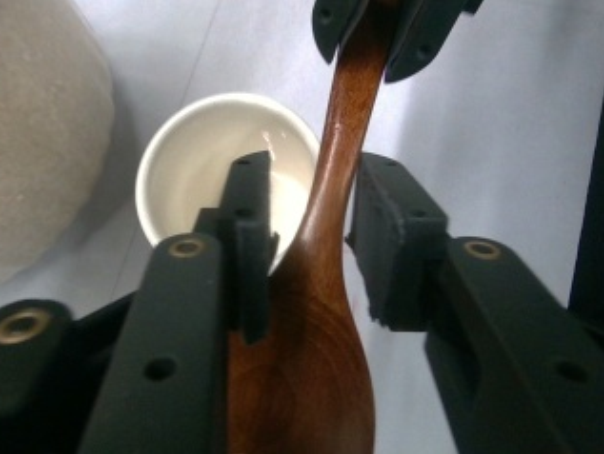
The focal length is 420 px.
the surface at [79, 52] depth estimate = 6.4 inches
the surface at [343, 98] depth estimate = 4.1 inches
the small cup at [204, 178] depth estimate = 6.1 inches
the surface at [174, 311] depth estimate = 2.4 inches
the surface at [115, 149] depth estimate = 8.4 inches
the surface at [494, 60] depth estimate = 8.2 inches
